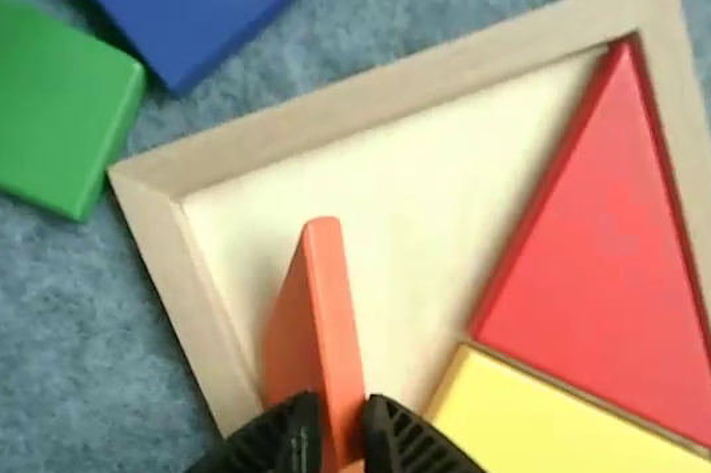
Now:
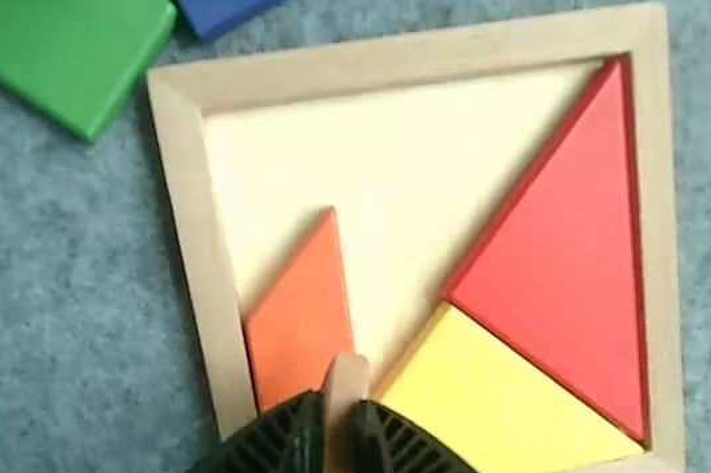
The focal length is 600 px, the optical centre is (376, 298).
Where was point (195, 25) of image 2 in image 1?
[166, 81]
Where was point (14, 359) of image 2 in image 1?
[46, 451]
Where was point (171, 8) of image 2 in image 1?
[138, 68]
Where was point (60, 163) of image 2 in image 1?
[55, 246]
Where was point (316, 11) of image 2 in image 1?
[296, 37]
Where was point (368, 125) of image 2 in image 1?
[371, 155]
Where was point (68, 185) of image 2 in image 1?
[67, 269]
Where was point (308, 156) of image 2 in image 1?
[311, 198]
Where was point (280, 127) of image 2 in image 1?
[276, 172]
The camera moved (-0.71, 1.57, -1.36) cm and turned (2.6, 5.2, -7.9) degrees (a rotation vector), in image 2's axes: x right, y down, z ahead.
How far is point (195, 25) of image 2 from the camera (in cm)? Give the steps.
Same point in image 1: (166, 81)
Lens distortion: small
Corrected for the turn = (166, 81) rotated by (-2.6, -5.2, 7.9) degrees = (138, 74)
Shift in x = 138 − 195 = -57 px
Pixels from centre = 138 − 376 = -238 px
Depth = (focal length × move right − pixels from centre × move ahead) / shift = (600 × (-0.71) − (-238) × (-1.36)) / (-57) = (-426 − 323.68) / (-57) = -749.68 / (-57) = 13.2 cm
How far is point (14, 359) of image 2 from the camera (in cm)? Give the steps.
Same point in image 1: (46, 451)
Lens distortion: small
Corrected for the turn = (46, 451) rotated by (-2.6, -5.2, 7.9) degrees = (-55, 436)
Shift in y = 436 − 359 = 77 px
Pixels from centre = 436 − 298 = 138 px
Depth = (focal length × move down − pixels from centre × move ahead) / shift = (600 × 1.57 − 138 × (-1.36)) / 77 = (942 − (-187.68)) / 77 = 1129.68 / 77 = 14.7 cm
